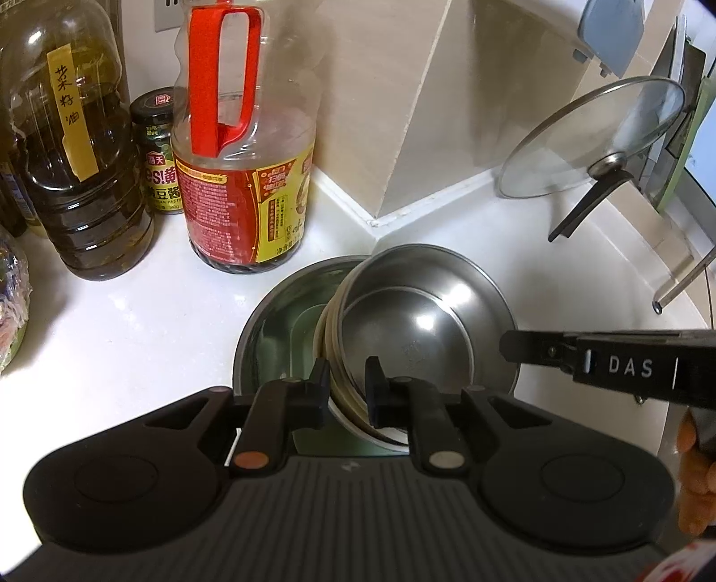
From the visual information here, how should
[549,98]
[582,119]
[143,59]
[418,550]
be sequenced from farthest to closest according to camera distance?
[549,98], [582,119], [143,59], [418,550]

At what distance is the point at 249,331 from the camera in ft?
0.747

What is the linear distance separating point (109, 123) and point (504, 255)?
0.437 meters

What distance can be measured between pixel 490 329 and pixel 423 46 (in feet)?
0.590

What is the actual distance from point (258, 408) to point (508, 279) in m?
0.356

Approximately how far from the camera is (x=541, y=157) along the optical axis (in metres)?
0.332

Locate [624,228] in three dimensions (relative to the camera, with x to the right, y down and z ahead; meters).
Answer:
(0.508, -0.104, 0.460)

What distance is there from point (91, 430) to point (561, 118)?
49.6 centimetres

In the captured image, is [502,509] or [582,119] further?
[582,119]

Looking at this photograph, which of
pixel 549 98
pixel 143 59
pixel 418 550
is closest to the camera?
pixel 418 550

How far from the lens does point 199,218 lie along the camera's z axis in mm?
237

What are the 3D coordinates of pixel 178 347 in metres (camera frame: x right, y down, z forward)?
(-0.140, 0.051, 0.244)

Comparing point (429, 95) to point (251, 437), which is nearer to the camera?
point (251, 437)

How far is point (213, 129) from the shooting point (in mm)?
173

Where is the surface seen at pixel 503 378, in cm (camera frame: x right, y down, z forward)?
(8.7, 5.4, 17.0)

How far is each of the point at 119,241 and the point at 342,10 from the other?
0.267m

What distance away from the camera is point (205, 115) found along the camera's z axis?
0.543 ft

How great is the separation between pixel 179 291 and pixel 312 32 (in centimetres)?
25.5

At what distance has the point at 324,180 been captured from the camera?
30.6cm

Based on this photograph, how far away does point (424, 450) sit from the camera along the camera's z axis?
0.064m

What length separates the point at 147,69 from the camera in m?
0.234

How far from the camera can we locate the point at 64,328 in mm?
222

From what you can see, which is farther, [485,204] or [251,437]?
[485,204]
